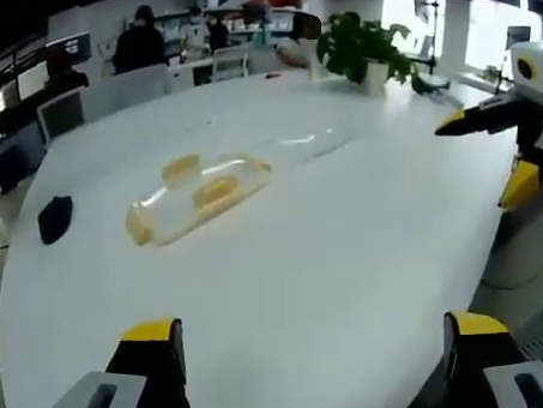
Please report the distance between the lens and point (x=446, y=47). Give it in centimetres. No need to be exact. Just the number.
355
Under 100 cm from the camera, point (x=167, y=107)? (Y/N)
Y
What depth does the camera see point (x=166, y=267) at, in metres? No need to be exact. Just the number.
0.23
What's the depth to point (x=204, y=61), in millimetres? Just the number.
2679
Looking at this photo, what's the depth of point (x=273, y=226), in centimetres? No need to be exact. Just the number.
27
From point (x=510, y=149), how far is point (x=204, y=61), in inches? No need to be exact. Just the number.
123
